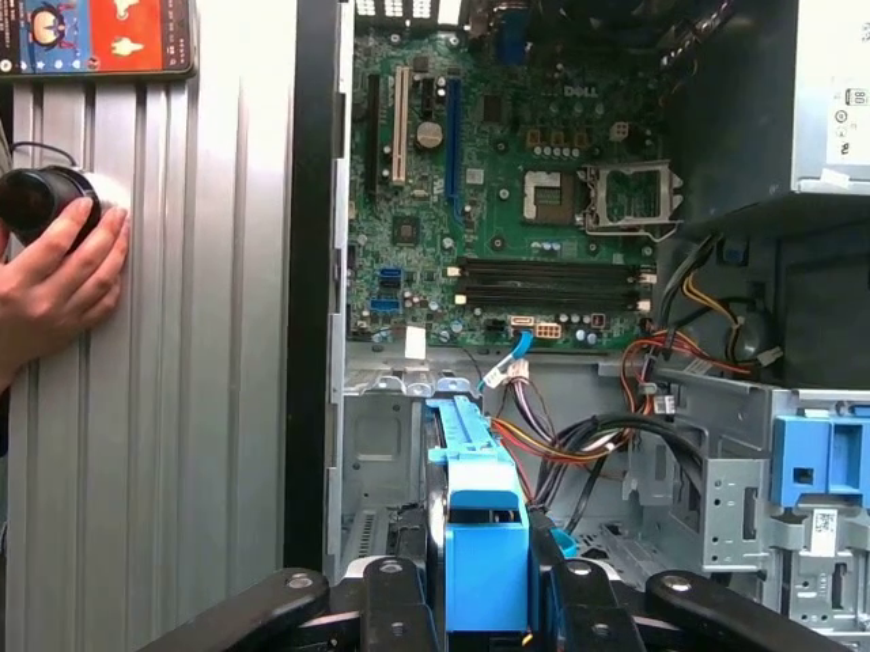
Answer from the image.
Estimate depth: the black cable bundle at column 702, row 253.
41.1 cm

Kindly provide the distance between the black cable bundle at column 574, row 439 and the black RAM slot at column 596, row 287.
12.0 cm

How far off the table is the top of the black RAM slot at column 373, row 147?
1.9 cm

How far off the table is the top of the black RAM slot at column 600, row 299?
1.9 cm

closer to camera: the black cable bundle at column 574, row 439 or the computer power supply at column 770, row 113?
The computer power supply

